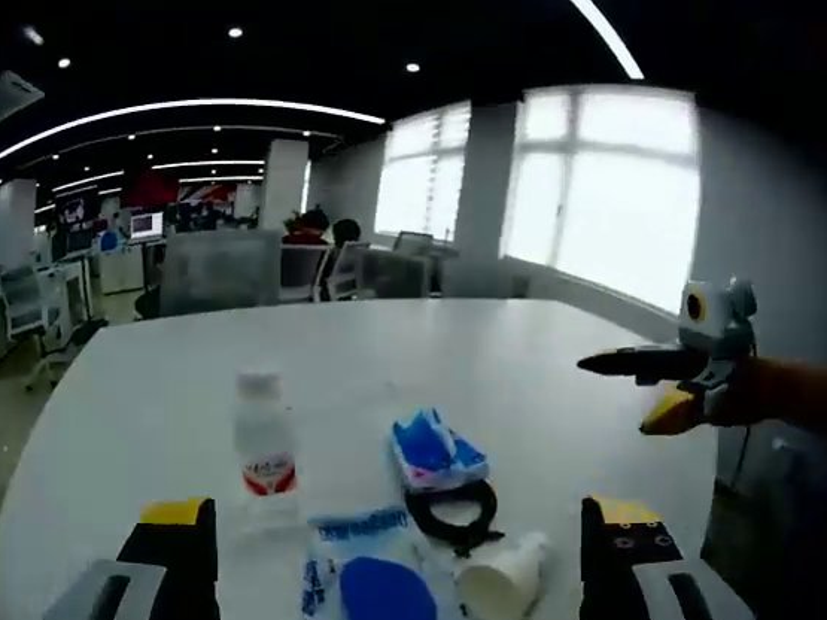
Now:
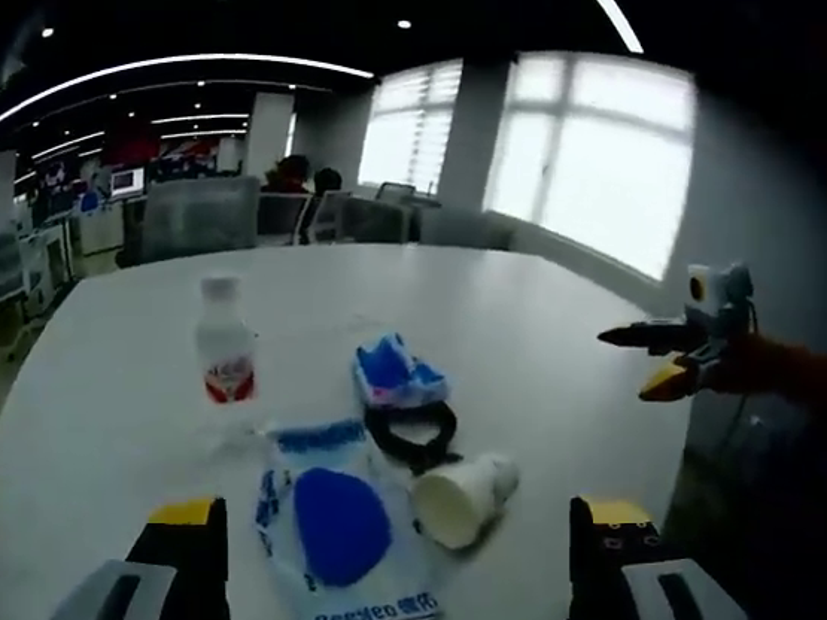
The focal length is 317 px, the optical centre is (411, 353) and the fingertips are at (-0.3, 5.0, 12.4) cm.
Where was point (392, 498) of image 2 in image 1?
[438, 584]
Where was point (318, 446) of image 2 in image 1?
[360, 533]
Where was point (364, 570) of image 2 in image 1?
out of view
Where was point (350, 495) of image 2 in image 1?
[396, 582]
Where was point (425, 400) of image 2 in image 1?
[466, 480]
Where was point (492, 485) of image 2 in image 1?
[538, 568]
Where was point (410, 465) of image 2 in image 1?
[454, 547]
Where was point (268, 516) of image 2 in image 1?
[314, 605]
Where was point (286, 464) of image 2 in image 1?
[330, 552]
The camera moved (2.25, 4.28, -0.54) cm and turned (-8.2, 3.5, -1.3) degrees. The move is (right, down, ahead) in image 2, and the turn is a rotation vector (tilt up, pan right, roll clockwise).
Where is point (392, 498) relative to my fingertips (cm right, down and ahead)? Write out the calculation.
Same point in image 1: (438, 584)
Lens distortion: too large to triangulate
Depth by eye ≈ 26.6 cm
Right of the camera ≈ -1.7 cm
Down from the camera ≈ 13.1 cm
From the fingertips = (right, down, depth) - fingertips = (-1.7, 13.1, 26.6) - (-0.3, 5.0, 12.4) = (-1.4, 8.1, 14.2) cm
Between the fingers? no
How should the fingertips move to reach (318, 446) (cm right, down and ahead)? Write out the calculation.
Same point in image 1: (360, 533)
Lens distortion: too large to triangulate
Depth by eye ≈ 30.1 cm
Right of the camera ≈ -9.4 cm
Down from the camera ≈ 9.3 cm
From the fingertips = (right, down, depth) - fingertips = (-9.4, 9.3, 30.1) - (-0.3, 5.0, 12.4) = (-9.1, 4.3, 17.7) cm
Between the fingers? no
